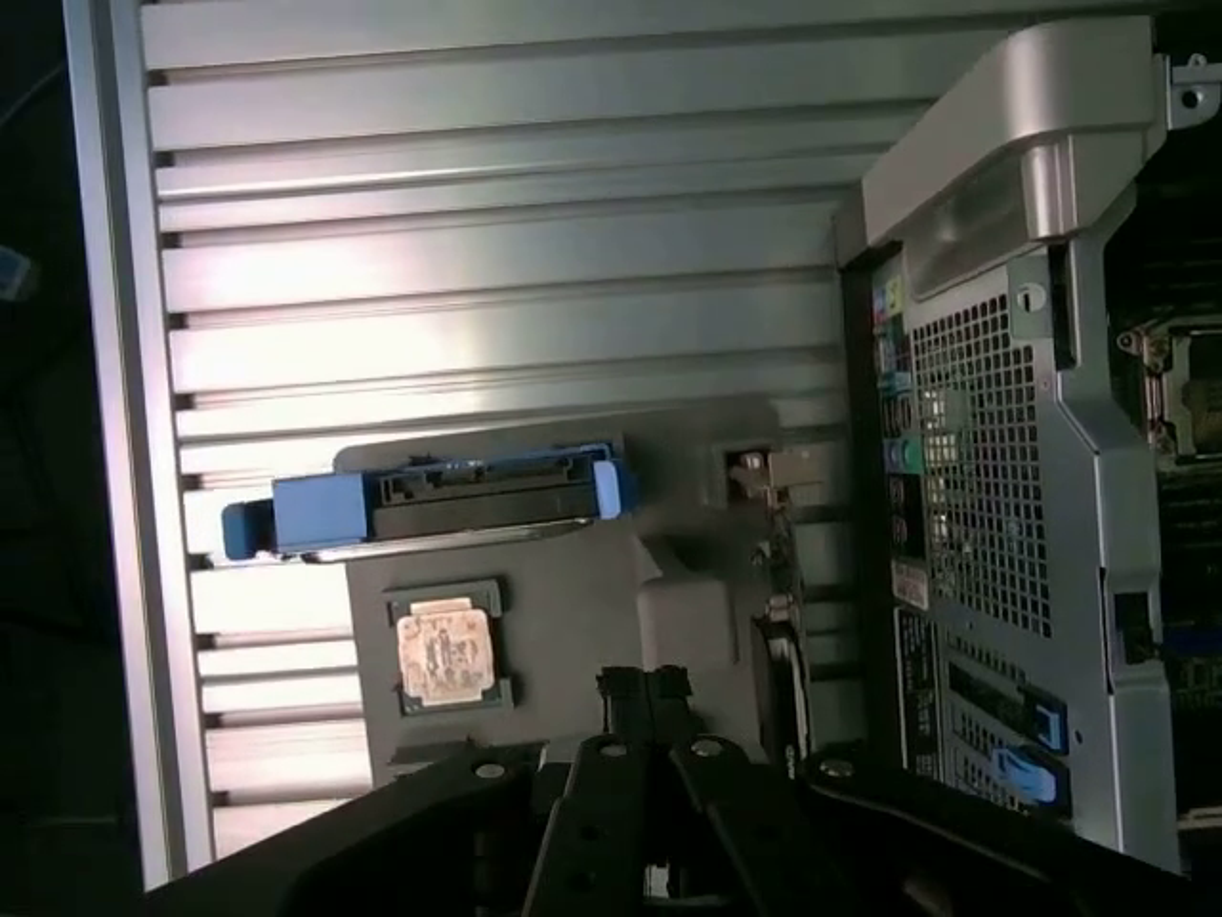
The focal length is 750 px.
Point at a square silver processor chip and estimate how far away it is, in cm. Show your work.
Location: (447, 667)
Edge pixels: (439, 600), (451, 704)
Size in the image = √((451 - 439)² + (704 - 600)²) = 105 px
Real size ≈ 4.9 cm
Distance = focal length · real size / size in the image = 750 · 4.9 / 105 = 35.0 cm
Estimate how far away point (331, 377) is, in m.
0.368
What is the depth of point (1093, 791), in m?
0.216
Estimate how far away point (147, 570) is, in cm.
37.0
